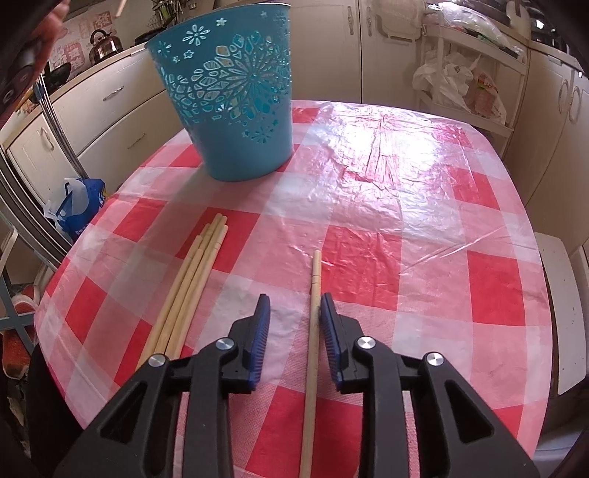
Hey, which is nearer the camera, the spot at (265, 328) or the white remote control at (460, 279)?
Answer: I don't see any white remote control in this image.
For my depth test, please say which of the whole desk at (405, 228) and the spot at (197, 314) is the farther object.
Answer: Farther: the whole desk at (405, 228)
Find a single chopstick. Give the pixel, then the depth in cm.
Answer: (313, 331), 12.0 centimetres
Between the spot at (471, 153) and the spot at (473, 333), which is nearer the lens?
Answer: The spot at (473, 333) is nearer.
